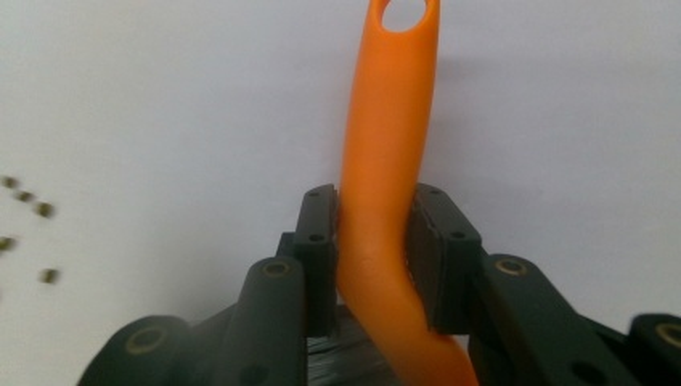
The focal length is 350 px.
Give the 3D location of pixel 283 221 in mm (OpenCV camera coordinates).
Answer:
(-21, 11, 130)

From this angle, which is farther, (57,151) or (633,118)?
(57,151)

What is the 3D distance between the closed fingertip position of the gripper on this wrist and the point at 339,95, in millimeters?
63

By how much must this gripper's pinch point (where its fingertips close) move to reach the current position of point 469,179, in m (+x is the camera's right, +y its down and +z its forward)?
(0.039, -0.011, 0.017)

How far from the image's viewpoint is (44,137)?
16.0 cm

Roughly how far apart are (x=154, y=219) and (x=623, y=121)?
0.18 metres

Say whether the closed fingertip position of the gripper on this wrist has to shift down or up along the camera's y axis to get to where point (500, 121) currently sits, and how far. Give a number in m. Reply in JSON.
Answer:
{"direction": "up", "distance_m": 0.035}

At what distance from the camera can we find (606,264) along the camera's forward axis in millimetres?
113

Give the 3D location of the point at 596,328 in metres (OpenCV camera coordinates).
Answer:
(0.047, 0.025, 0.064)

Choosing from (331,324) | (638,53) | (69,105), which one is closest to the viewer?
(331,324)

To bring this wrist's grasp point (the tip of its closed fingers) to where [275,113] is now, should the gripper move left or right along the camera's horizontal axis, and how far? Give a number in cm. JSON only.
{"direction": "left", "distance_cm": 3.7}

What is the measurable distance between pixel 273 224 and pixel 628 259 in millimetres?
120

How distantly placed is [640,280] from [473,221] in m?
0.05

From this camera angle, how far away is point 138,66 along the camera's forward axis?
172 mm

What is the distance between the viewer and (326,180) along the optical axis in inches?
5.33

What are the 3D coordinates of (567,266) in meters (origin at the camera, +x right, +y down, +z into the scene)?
(0.075, 0.024, 0.113)

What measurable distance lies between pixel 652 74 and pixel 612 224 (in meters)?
0.07

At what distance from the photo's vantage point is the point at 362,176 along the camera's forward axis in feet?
0.28

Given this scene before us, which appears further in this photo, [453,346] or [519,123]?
[519,123]

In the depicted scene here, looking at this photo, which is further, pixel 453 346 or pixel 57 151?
pixel 57 151

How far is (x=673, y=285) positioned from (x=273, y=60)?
6.79 inches

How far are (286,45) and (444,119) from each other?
8.4 centimetres

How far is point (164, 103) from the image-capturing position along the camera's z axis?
0.16 m

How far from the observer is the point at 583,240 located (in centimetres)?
11.6

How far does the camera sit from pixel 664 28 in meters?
0.15

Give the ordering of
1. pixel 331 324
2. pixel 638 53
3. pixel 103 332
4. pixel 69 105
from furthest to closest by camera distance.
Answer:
pixel 69 105 > pixel 638 53 > pixel 103 332 > pixel 331 324

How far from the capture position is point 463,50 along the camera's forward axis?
0.15m
